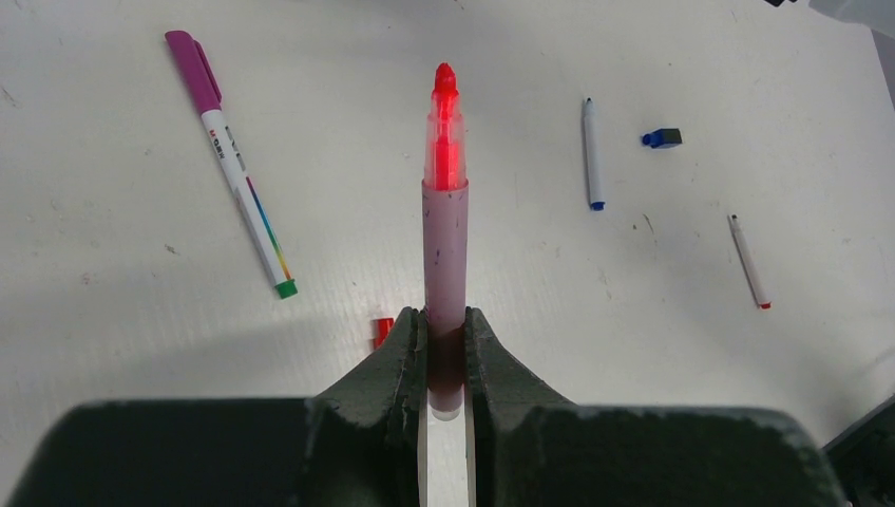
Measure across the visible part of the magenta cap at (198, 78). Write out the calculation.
True span ≈ 4.1 cm
Endpoints: (178, 31), (212, 109)
Apparent span = √((212 − 178)² + (109 − 31)²) = 85 px
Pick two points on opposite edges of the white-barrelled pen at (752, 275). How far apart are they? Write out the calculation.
True span ≈ 8.5 cm
Endpoints: (729, 217), (765, 308)
Apparent span = √((765 − 729)² + (308 − 217)²) = 98 px
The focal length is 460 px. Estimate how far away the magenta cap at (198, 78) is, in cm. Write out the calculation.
Distance from the camera = focal length × true span ÷ apparent span = 460 × 4.1 ÷ 85 = 22.2 cm
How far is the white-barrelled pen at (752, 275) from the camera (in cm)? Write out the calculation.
Distance from the camera = focal length × true span ÷ apparent span = 460 × 8.5 ÷ 98 = 39.9 cm
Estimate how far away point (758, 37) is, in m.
0.47
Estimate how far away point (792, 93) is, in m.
0.48
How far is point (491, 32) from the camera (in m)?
0.32
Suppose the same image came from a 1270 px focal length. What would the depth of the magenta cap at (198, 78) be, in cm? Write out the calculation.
Distance from the camera = focal length × true span ÷ apparent span = 1270 × 4.1 ÷ 85 = 61.3 cm
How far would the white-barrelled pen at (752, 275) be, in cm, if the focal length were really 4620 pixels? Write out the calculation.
Distance from the camera = focal length × true span ÷ apparent span = 4620 × 8.5 ÷ 98 = 400.7 cm
